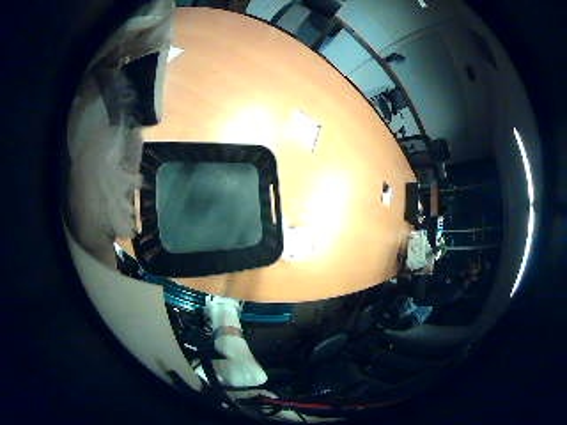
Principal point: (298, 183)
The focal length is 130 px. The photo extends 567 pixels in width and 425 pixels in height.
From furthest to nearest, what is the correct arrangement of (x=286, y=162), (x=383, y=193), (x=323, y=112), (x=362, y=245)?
(x=383, y=193) → (x=362, y=245) → (x=323, y=112) → (x=286, y=162)

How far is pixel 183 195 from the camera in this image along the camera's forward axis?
29.8 cm

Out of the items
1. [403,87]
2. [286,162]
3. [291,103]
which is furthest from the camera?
[403,87]

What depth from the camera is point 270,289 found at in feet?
1.273

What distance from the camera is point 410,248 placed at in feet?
2.913

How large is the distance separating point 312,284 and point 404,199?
4.005ft

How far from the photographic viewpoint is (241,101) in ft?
1.366

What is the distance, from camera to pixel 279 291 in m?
0.403

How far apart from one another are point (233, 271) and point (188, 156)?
1.007 feet

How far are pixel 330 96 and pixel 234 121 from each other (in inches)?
22.18

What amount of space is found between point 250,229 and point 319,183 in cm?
32.4

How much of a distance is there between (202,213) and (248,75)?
55.8cm

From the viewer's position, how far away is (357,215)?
0.661 meters

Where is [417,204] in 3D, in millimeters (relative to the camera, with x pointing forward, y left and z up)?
(998, -1136, -213)

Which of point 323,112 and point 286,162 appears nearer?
point 286,162

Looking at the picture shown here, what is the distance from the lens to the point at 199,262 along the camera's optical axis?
24.5 cm

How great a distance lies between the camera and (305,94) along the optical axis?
57.6 centimetres

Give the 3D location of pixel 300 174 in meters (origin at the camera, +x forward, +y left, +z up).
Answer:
(0.509, -0.001, 0.031)

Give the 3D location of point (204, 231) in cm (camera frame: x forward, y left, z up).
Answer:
(31.8, 27.8, -14.1)

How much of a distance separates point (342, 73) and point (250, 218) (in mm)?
2932

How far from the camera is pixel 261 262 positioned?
28.2cm

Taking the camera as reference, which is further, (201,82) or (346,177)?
(346,177)
